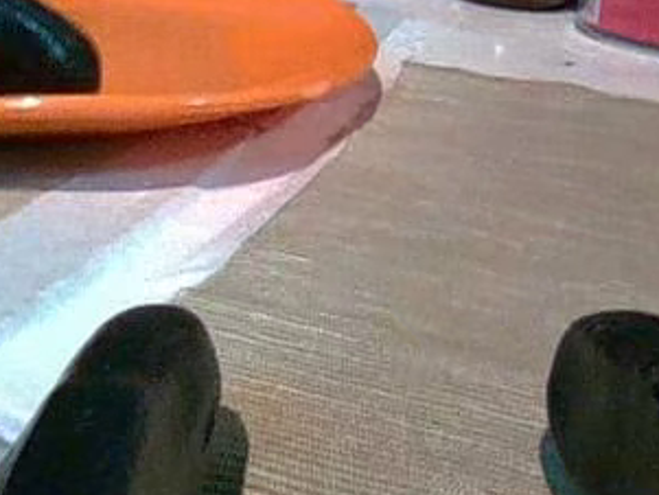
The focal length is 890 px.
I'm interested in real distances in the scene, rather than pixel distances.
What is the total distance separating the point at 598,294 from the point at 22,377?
9.9cm

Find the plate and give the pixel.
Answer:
[211, 25]

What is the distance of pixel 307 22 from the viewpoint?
0.29 metres

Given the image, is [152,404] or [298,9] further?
[298,9]

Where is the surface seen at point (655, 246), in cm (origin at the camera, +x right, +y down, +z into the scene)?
(6.7, 0.0, 18.2)

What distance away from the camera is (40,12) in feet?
0.58

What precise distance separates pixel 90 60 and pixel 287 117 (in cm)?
6.6

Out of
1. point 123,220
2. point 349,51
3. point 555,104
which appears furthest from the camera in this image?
point 555,104

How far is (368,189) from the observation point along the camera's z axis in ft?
0.65

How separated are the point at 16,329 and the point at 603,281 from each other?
0.339 ft

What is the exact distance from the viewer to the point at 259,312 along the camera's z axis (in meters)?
0.14

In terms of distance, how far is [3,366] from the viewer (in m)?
0.12

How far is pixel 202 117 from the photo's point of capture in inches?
7.38

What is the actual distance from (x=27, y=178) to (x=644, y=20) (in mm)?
281

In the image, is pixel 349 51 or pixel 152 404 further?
pixel 349 51

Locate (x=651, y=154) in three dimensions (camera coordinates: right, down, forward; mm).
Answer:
(87, -25, 240)

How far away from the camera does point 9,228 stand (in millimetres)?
164

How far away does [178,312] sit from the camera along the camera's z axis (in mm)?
102
